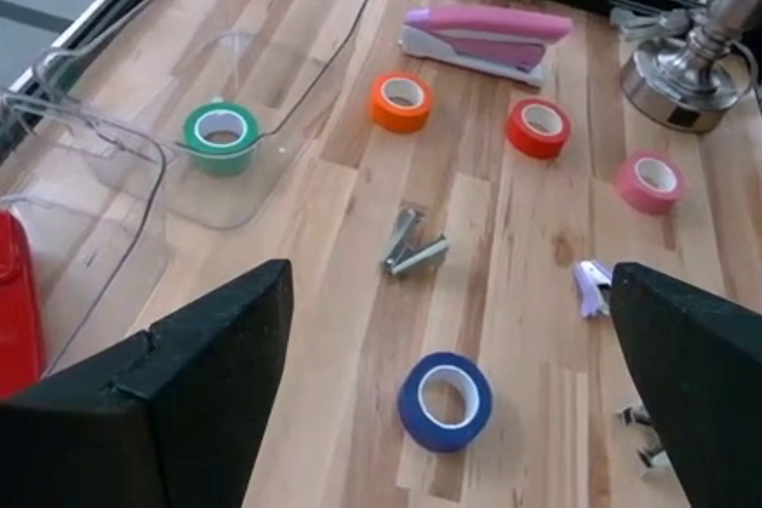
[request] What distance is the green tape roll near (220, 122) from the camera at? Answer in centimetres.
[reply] 48.5
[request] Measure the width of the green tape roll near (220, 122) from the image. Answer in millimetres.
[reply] 59
